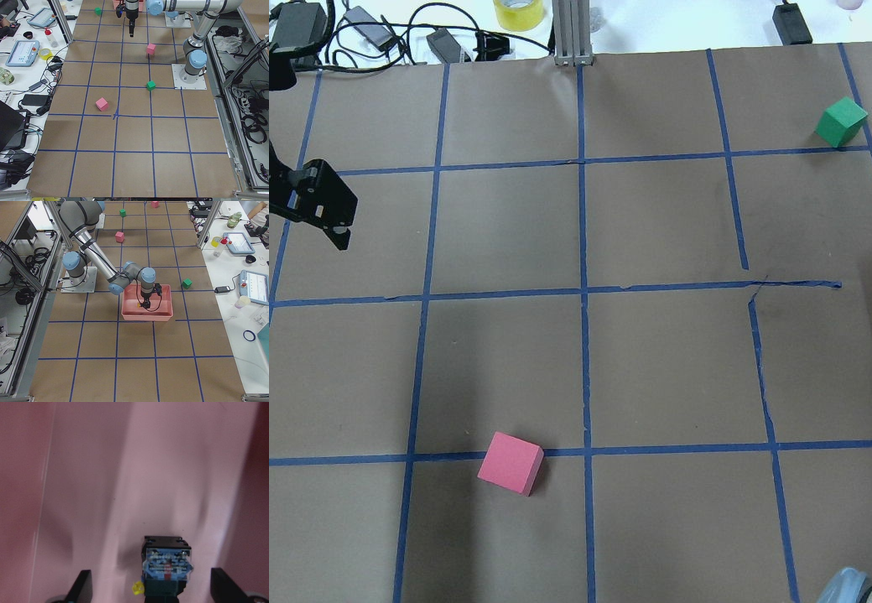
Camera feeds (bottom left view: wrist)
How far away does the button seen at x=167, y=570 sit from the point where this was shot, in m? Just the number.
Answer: 0.141
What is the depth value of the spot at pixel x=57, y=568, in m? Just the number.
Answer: 0.170
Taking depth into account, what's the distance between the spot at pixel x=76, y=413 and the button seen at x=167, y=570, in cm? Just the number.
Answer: 13.8
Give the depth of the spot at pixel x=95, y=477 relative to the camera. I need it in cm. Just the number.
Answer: 16.0
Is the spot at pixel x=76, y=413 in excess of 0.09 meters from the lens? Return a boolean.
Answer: True
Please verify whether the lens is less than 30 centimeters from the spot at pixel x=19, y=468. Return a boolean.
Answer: True
